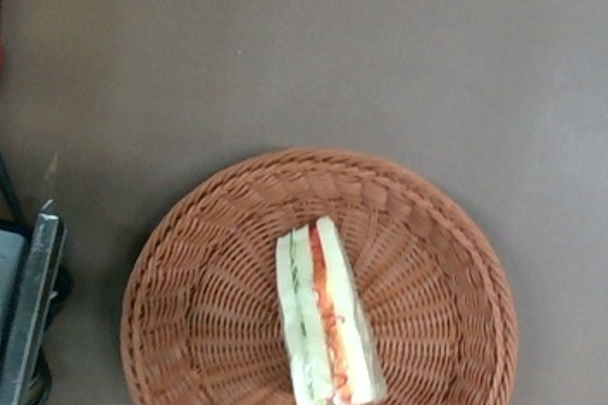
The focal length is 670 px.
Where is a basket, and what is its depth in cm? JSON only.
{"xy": [204, 385], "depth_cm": 54.6}
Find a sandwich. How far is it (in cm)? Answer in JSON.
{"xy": [331, 321], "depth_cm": 44.9}
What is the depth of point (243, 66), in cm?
50.3
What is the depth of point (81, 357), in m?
0.552
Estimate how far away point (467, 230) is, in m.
0.471
